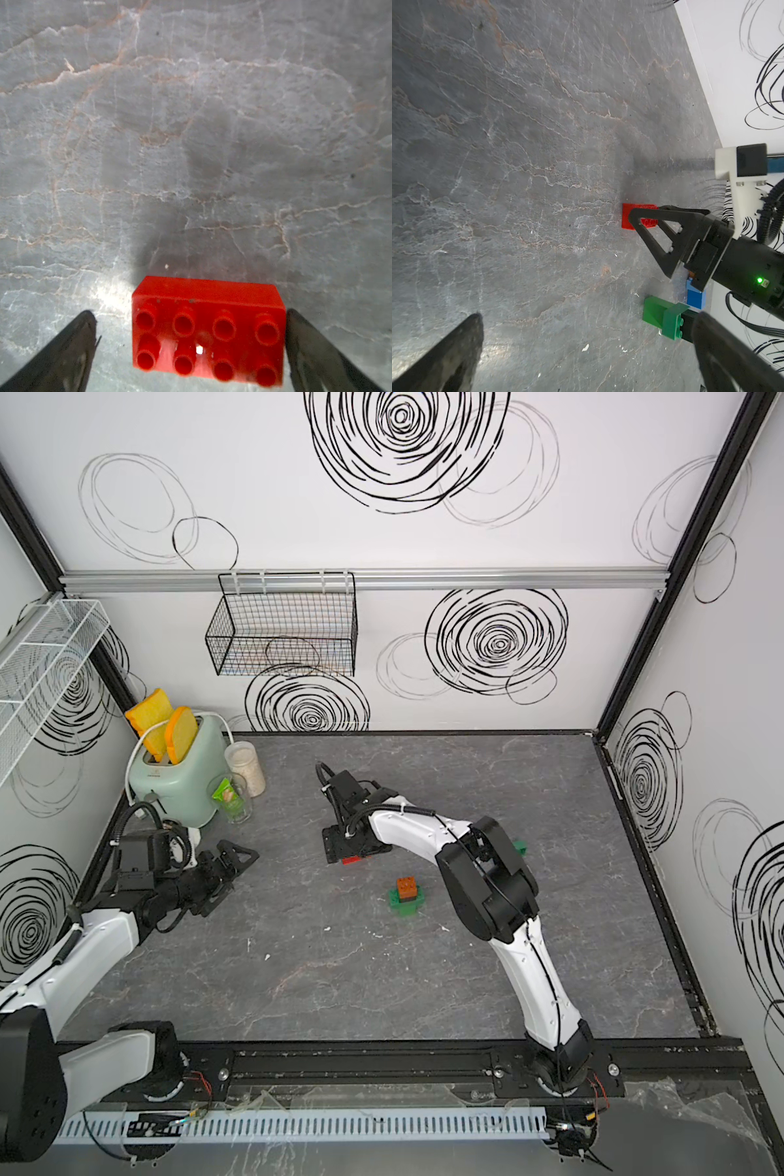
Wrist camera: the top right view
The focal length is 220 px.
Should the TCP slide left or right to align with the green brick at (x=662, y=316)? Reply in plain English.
Should be right.
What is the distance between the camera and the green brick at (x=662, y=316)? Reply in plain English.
0.332 m.
